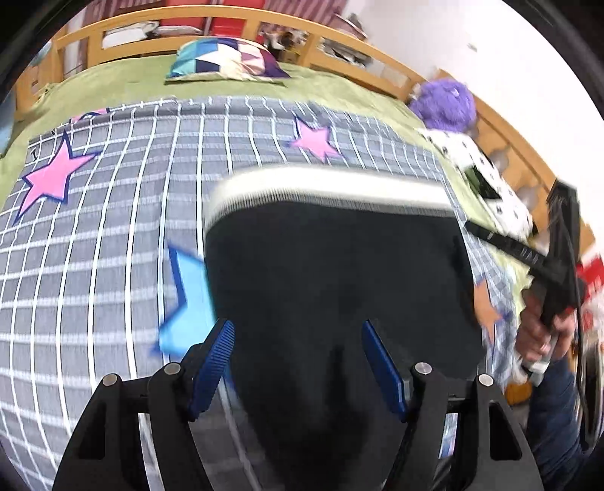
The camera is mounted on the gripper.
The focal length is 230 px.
Check whether the distance from the camera to the quilt @ x=113, y=246 is below 9 cm. Write 1 for yes and 0 for no. 0
What's the distance from my viewpoint to the purple toy @ x=445, y=103? Depth: 82.6 cm.
distance camera the spot at pixel x=150, y=362 It's about 15.0 cm away.
Is the separation between the spot at pixel x=441, y=97 and the camera under 50 cm? Write 1 for yes and 0 for no. 0
Now determine: the spot at pixel x=259, y=445 or the spot at pixel x=192, y=262, which is farther from the camera? The spot at pixel x=192, y=262 is more distant.
